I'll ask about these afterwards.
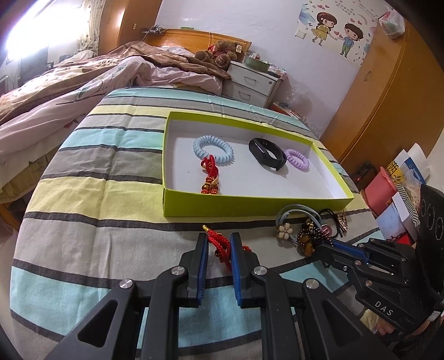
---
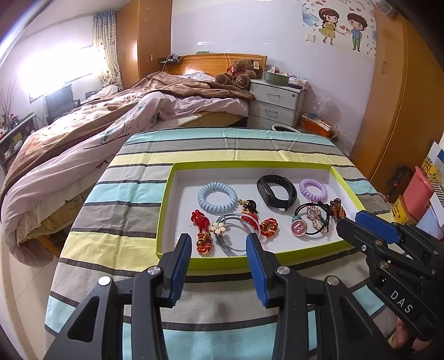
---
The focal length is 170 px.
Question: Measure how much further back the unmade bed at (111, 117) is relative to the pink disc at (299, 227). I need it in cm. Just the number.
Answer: 50.9

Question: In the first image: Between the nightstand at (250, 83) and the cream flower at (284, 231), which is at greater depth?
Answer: nightstand

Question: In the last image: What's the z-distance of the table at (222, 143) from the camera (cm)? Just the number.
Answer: 36.6

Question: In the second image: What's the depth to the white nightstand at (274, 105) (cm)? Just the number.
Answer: 113.8

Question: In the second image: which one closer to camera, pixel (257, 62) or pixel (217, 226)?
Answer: pixel (217, 226)

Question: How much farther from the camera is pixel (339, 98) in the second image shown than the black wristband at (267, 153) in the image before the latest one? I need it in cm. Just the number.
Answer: 87.5

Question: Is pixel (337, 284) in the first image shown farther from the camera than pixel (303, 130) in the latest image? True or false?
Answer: False

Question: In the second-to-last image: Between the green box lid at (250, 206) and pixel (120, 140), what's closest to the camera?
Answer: green box lid at (250, 206)

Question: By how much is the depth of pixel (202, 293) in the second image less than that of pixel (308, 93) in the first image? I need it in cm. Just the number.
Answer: 114.2

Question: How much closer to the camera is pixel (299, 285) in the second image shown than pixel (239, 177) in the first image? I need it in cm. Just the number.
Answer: 14.1

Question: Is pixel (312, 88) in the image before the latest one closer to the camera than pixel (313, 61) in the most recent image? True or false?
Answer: False

